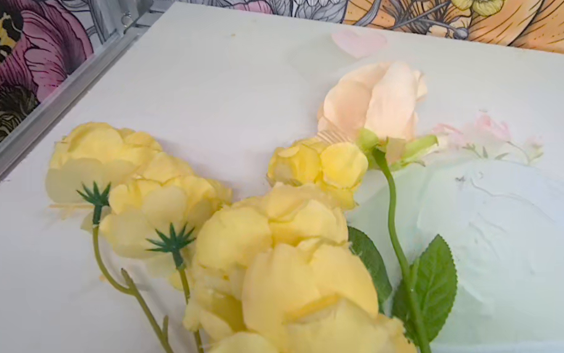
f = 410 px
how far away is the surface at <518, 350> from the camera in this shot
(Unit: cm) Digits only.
17.7

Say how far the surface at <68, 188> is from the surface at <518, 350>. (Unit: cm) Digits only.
23.7

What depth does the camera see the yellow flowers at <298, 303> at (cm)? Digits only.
10.6

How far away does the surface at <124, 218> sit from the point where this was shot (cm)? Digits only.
20.8

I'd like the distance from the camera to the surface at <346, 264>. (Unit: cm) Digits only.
11.1

